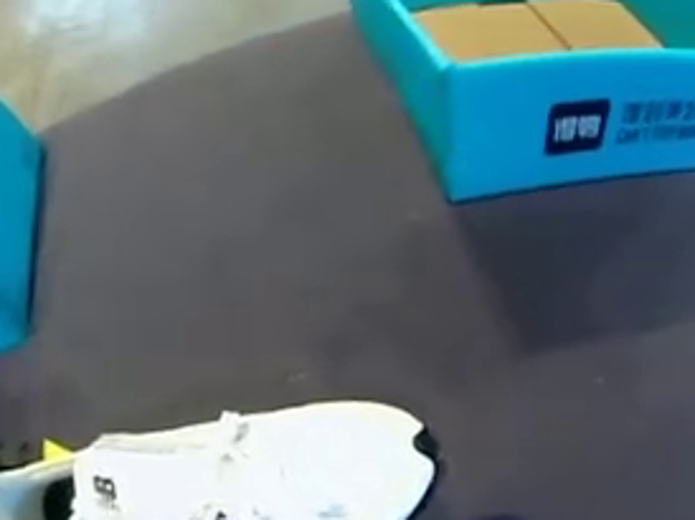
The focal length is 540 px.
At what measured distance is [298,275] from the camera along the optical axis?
43.1cm

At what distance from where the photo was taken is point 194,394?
0.387m

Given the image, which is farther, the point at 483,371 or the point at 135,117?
the point at 135,117

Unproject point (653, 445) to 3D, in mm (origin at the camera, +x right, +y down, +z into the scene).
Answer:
(226, 110, 323)

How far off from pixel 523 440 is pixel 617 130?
260mm

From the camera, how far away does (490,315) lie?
1.280ft

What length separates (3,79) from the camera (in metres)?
2.459

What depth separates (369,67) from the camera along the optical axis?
1.854ft

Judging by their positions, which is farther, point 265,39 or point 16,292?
point 265,39

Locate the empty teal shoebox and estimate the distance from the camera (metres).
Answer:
(569,123), 0.384 metres

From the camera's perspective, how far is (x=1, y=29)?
2.930 meters

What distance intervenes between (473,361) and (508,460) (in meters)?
0.075

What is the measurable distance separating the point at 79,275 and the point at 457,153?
0.360m

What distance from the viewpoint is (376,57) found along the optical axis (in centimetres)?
57.1

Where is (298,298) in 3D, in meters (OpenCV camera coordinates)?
(-0.039, 0.030, 0.420)

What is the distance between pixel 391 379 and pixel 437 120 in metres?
0.199

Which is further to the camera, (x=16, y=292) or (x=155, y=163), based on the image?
(x=155, y=163)

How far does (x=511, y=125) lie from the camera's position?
1.252 ft
